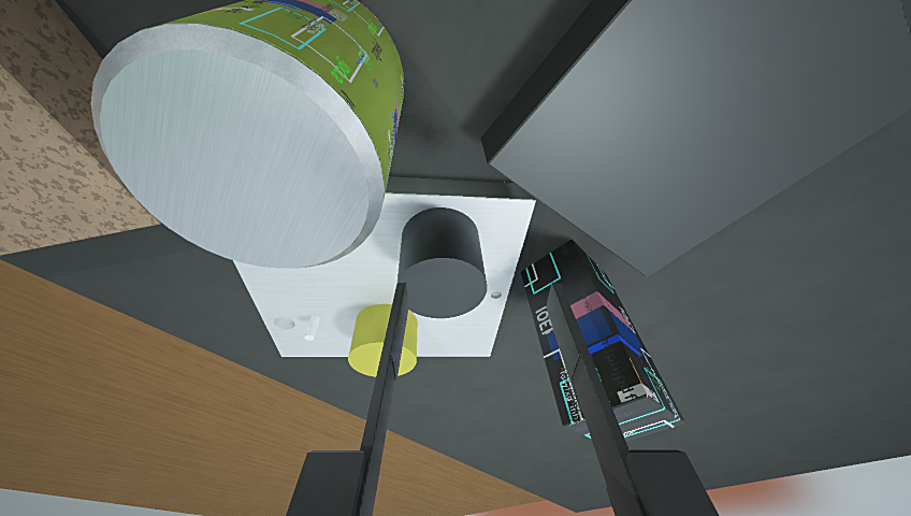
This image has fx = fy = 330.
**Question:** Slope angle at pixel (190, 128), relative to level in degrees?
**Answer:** about 0 deg

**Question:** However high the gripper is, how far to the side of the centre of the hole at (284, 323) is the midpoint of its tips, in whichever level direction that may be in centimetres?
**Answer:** about 19.8 cm

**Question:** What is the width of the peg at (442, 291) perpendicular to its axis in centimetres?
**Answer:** about 5.3 cm

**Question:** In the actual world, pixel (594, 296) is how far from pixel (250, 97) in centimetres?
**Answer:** about 20.8 cm

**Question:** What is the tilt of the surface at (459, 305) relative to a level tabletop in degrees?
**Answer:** about 0 deg

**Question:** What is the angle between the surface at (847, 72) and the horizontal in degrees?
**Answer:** about 0 deg

